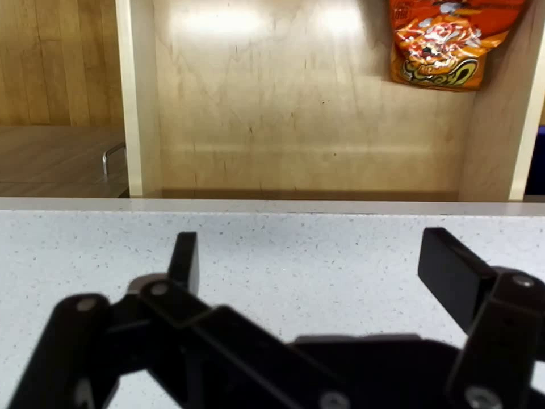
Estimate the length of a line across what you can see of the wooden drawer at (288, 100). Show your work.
Real span: about 36.5 cm
Endpoints: (124, 100), (543, 100)
Span in the image = 543 - 124 = 419 px
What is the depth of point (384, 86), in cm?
44.2
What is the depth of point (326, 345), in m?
0.090
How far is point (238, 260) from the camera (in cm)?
34.3
